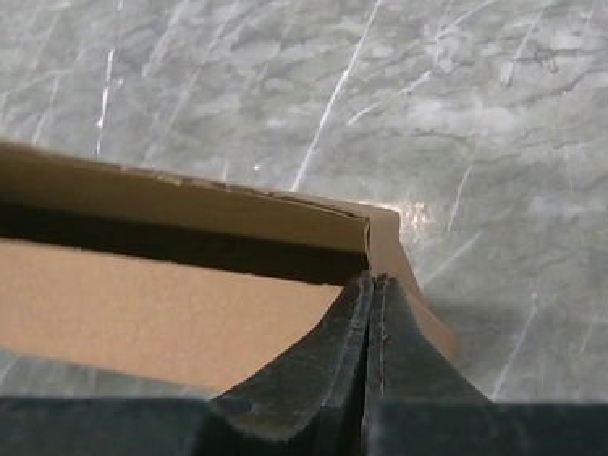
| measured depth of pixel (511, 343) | 26.2 centimeters |
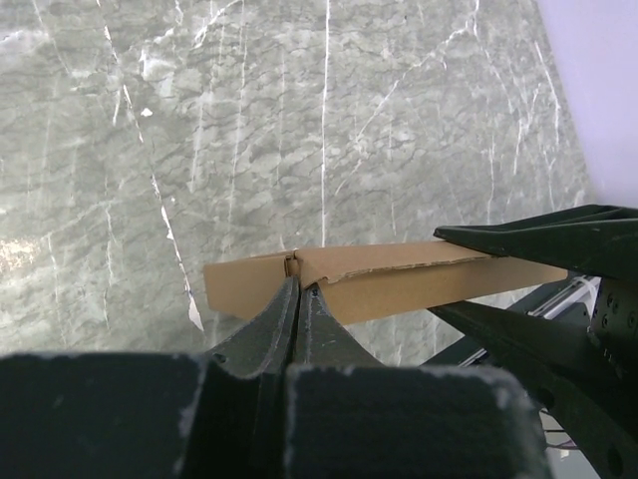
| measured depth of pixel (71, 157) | 23.5 centimeters |
